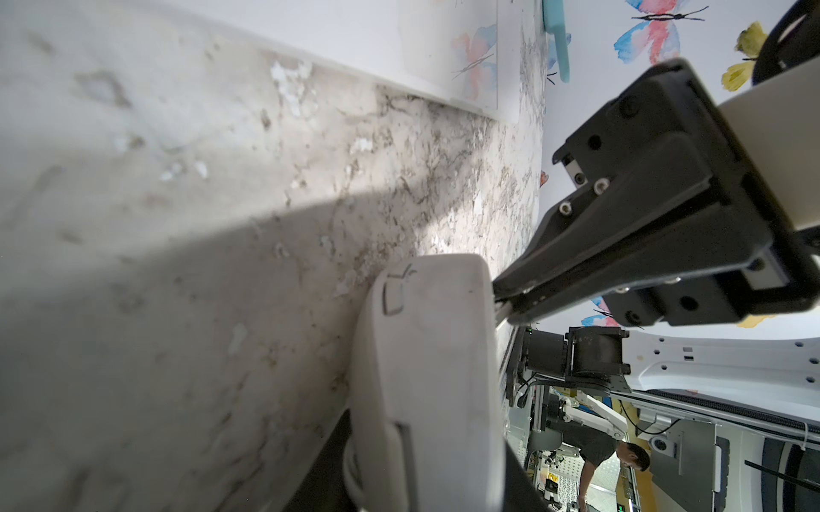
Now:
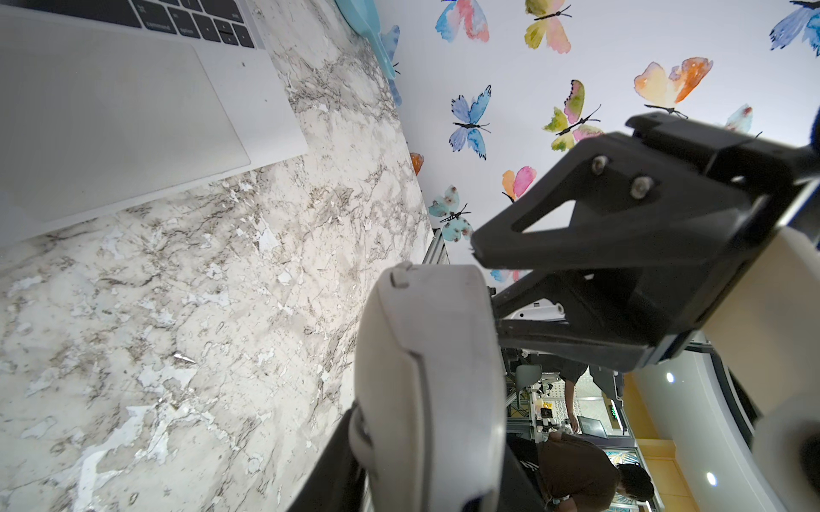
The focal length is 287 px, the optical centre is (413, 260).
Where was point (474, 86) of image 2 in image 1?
hidden
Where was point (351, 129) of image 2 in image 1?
[527, 120]
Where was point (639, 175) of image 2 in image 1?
moved
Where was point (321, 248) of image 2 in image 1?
[496, 234]
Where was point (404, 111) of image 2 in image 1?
[544, 123]
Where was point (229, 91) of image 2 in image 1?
[502, 21]
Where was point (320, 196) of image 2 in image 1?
[504, 177]
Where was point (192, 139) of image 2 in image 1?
[481, 55]
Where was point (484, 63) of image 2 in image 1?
hidden
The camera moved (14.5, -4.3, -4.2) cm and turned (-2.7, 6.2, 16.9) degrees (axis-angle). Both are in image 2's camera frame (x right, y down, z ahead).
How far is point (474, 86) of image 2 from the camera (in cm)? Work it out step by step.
Same point in image 1: hidden, so can't triangulate
Depth by eye ≈ 63.0 cm
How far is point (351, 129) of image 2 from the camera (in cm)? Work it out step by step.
Same point in image 1: (527, 120)
Lens distortion: small
Corrected for the turn = (527, 120) rotated by (2.7, -6.2, -16.9) degrees = (449, 84)
Disparity in x = 449 − 351 = 98 px
Pixels from centre = 449 − 413 = 36 px
Depth = (focal length × move right − pixels from centre × move ahead) / disparity = (287 × 14.5 − 36 × (-4.2)) / 98 = (4161.5 − (-151.2)) / 98 = 4312.7 / 98 = 44.0 cm
